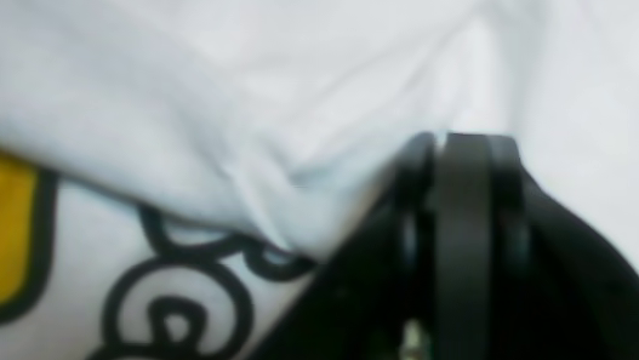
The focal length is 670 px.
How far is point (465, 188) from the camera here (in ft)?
0.306

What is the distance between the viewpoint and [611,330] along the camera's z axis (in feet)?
0.224

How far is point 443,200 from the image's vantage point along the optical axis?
0.092 meters

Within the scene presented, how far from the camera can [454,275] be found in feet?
0.285

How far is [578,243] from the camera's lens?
0.083 m
